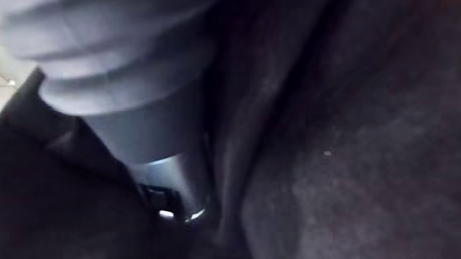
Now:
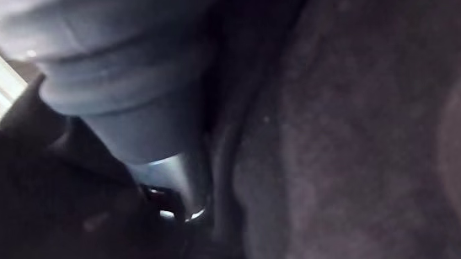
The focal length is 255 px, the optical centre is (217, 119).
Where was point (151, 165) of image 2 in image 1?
on the gripper
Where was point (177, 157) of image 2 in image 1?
moved
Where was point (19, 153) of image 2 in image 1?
on the gripper
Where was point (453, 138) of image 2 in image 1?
out of view
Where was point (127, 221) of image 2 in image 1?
on the gripper
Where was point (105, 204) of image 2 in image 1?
on the gripper
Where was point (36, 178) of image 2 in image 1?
on the gripper
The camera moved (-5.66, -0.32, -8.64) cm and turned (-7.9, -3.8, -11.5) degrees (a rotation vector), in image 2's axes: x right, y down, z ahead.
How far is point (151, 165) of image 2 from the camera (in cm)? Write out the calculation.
In image 1: it moves with the camera, so can't triangulate
Estimated depth ≈ 6.6 cm
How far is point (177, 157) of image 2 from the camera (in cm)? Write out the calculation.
In image 1: it moved, so can't triangulate
Estimated depth ≈ 6.5 cm
